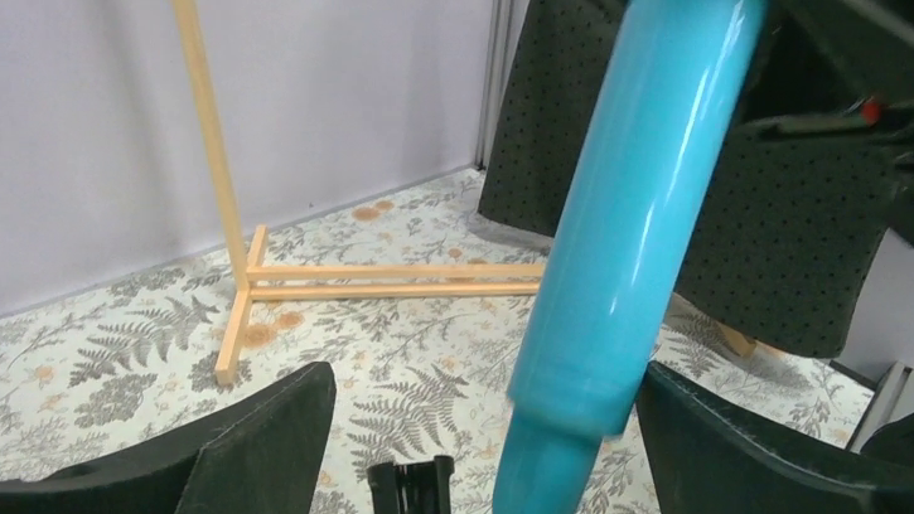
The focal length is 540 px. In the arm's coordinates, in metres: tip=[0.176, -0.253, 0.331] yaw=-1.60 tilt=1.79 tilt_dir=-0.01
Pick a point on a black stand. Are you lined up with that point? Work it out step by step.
Black stand: at (409, 486)
Going straight down, the gripper lands: below the picture
Error right in the picture ~ -0.023 m
Error up in the picture ~ 0.041 m
Picture right, in the arm's axes = (cos(yaw), sin(yaw)) = (cos(-1.60), sin(-1.60)) = (-0.029, -1.000)
Picture up, in the arm's axes = (-sin(yaw), cos(yaw)) = (1.000, -0.029)
Move = error right * picture right + error up * picture up = -0.023 * (-0.029, -1.000) + 0.041 * (1.000, -0.029) = (0.042, 0.022) m
New position = tip + move = (0.176, -0.253) + (0.042, 0.022) = (0.218, -0.231) m
Length of the move = sqrt(0.042**2 + 0.022**2) = 0.047 m
Lined up (within 0.02 m)? 0.047 >= 0.02, so no
